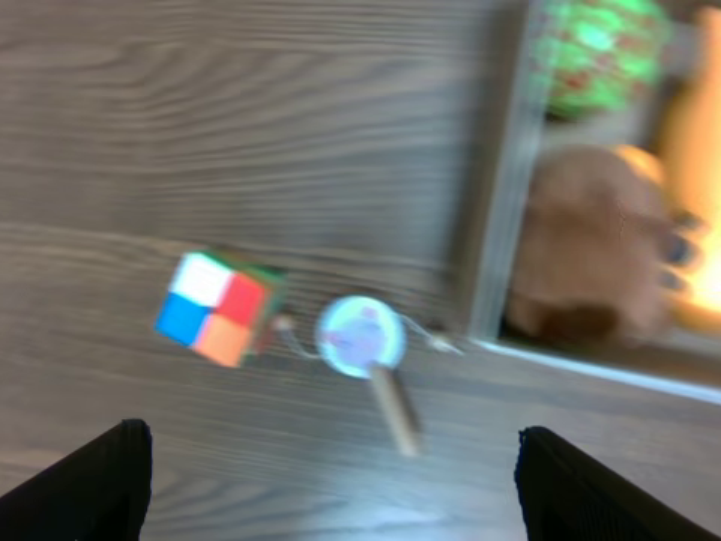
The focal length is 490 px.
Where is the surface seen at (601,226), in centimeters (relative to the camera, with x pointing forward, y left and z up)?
(19.7, -9.5, 1.8)

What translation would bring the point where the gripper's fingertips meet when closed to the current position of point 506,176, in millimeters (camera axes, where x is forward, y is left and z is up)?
(105, -64, 72)

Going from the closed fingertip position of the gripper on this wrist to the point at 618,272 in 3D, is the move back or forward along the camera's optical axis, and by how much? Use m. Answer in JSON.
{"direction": "forward", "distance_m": 0.098}

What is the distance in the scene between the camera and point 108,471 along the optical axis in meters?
0.076

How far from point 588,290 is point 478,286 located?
42mm

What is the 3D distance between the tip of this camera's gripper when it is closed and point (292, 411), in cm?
23.5

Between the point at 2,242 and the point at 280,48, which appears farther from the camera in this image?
the point at 2,242

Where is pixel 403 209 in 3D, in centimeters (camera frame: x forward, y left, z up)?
(30.3, -2.6, 3.7)

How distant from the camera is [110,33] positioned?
1.015 feet

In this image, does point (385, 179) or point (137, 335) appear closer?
point (385, 179)

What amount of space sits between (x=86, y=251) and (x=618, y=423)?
36.0 centimetres

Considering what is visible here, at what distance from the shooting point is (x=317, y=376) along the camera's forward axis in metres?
0.316

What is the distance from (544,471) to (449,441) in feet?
0.790

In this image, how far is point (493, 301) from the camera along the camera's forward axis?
0.664 feet

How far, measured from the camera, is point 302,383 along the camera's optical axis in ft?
1.041

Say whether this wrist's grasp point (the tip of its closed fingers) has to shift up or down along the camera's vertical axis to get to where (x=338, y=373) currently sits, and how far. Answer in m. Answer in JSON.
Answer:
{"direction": "down", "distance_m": 0.032}

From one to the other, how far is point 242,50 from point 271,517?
12.10 inches

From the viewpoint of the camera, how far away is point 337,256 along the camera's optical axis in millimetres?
309

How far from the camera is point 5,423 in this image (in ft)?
1.107

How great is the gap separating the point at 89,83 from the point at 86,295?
0.464ft

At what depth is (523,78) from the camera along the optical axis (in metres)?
0.204

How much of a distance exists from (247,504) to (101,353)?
0.471ft

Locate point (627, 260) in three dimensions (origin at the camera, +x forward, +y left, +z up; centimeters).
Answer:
(19.4, -10.4, 0.4)

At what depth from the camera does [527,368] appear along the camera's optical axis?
304 millimetres

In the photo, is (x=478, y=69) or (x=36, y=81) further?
(x=36, y=81)
